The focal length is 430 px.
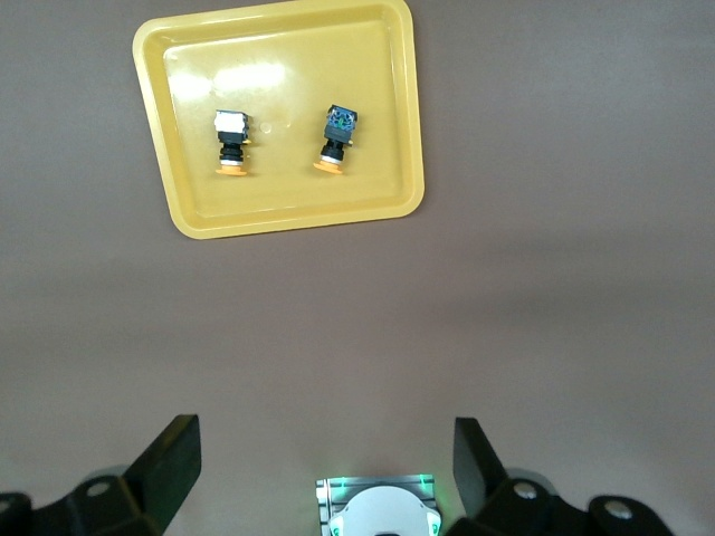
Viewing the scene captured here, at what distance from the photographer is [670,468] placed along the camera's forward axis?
2.323 feet

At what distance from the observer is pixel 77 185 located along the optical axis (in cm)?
58.4

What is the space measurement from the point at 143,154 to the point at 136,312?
0.23 meters

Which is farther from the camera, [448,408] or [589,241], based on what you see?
[448,408]

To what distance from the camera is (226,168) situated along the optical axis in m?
0.55

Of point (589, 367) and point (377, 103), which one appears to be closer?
point (377, 103)

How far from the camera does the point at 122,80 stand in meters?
0.55

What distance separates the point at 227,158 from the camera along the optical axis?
1.780 feet

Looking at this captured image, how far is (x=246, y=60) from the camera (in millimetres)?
540

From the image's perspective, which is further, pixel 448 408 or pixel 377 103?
pixel 448 408

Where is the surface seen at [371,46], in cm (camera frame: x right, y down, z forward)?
(1.4, -27.8, 53.5)

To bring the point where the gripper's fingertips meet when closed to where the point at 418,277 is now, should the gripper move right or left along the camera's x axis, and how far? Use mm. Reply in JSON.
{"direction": "right", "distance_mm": 93}

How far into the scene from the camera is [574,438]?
0.69 m

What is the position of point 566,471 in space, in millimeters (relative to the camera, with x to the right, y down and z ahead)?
(343, 336, 712)

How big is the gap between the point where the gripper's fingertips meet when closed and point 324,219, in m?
0.43

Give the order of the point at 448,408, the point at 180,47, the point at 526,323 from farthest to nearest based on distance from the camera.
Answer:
1. the point at 448,408
2. the point at 526,323
3. the point at 180,47

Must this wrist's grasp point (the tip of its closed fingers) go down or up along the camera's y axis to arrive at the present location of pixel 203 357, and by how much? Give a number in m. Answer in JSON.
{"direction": "down", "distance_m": 0.074}

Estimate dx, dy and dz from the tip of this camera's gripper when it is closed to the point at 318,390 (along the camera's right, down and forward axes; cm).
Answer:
(-5.3, 12.7, 50.6)

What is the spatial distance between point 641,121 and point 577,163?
95 millimetres

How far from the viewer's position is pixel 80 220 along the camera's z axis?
1.960ft

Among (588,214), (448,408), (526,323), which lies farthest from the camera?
(448,408)

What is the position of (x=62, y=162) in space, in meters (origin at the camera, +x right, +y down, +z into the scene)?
(-0.401, -0.144, 0.575)

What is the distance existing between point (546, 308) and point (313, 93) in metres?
0.44

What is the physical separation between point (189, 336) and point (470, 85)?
528 millimetres

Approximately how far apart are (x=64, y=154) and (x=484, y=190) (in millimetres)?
565

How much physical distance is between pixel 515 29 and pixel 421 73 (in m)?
0.12

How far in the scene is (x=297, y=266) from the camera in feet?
2.02
